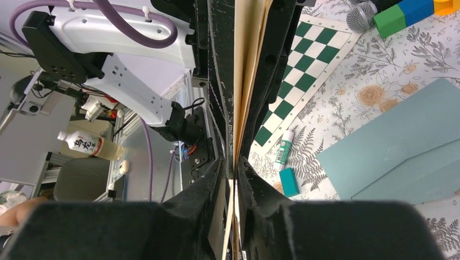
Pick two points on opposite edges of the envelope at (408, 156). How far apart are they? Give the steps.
Actual size ≈ 14.0 cm
Opposite edges: (382, 115), (435, 199)
Apparent size = √((435 − 382)² + (199 − 115)²) = 99 px
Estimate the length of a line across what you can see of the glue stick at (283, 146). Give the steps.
Actual size ≈ 8.1 cm
Opposite edges: (277, 169), (289, 130)
Apparent size = √((289 − 277)² + (169 − 130)²) = 41 px
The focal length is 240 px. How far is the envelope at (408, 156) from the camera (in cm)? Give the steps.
Depth = focal length × actual size / apparent size = 240 × 14.0 / 99 = 33.9 cm
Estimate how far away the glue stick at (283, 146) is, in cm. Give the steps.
Depth = focal length × actual size / apparent size = 240 × 8.1 / 41 = 47.4 cm
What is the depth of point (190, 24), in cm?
26.9
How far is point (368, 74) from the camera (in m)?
0.42
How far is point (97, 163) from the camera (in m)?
1.58
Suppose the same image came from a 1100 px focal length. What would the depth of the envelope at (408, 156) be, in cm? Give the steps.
Depth = focal length × actual size / apparent size = 1100 × 14.0 / 99 = 155.6 cm
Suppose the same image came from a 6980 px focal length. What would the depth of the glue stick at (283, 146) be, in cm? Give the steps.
Depth = focal length × actual size / apparent size = 6980 × 8.1 / 41 = 1379.0 cm
